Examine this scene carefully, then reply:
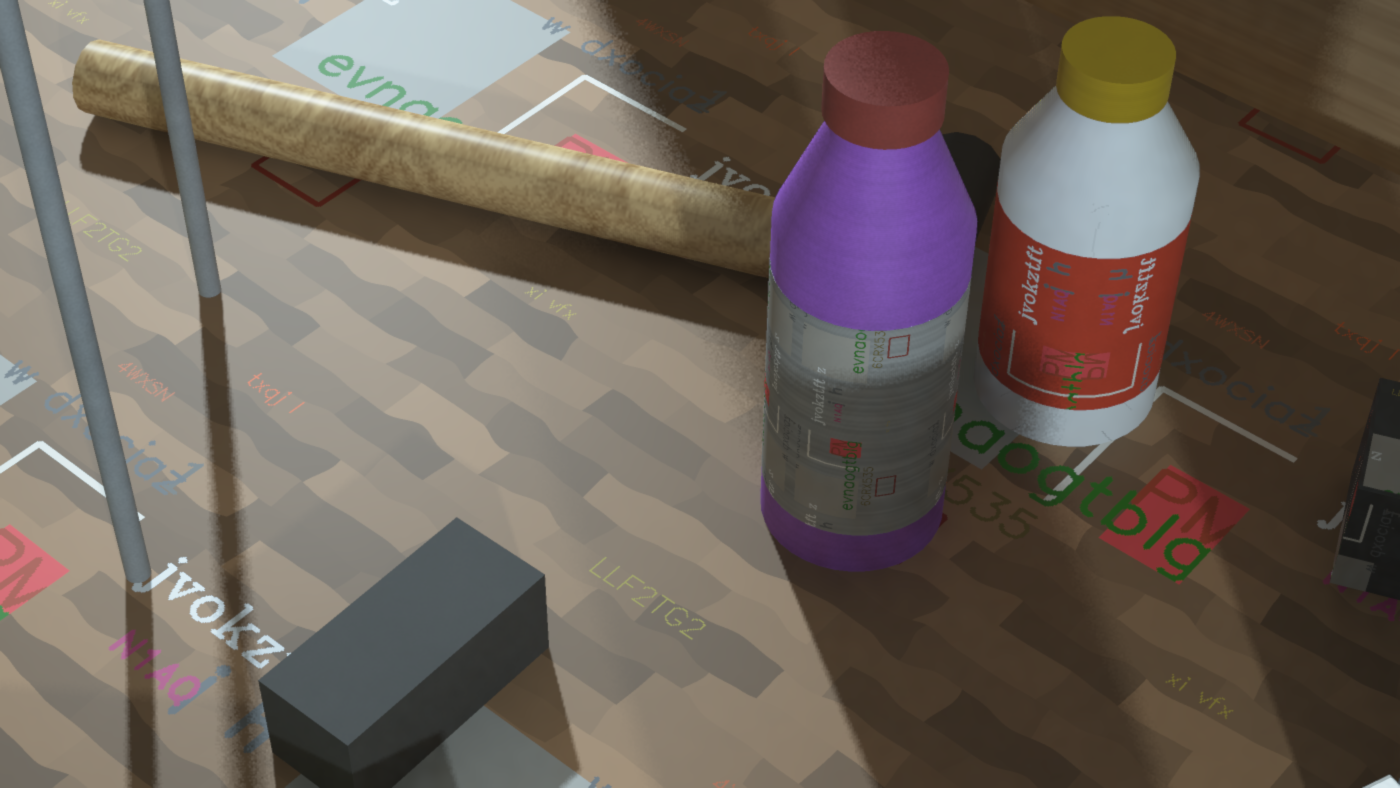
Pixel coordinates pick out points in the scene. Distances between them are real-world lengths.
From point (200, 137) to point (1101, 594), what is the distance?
1.093 ft

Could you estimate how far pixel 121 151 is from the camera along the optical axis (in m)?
0.78

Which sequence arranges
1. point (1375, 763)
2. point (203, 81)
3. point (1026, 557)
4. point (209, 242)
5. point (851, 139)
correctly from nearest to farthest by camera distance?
point (851, 139)
point (1375, 763)
point (1026, 557)
point (209, 242)
point (203, 81)

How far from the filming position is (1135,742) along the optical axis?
1.998 ft

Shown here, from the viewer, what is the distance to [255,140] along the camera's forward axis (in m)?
0.76

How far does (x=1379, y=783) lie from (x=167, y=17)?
40.7cm

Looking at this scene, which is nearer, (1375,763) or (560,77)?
(1375,763)

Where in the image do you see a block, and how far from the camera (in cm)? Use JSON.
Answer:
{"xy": [406, 662], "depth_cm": 58.8}

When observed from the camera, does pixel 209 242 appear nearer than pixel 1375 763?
No

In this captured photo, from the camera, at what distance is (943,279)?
0.58 meters

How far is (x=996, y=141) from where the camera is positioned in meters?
0.79

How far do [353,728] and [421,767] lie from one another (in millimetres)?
34

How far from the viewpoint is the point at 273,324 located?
2.360ft

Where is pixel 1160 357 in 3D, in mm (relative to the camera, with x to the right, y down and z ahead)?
(134, -11, 680)

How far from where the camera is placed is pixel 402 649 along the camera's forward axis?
59.1 centimetres

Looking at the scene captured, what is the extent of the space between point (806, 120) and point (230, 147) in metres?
0.19

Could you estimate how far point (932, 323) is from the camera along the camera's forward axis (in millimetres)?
590

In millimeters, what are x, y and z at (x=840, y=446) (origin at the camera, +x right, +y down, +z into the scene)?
(37, 14, 616)
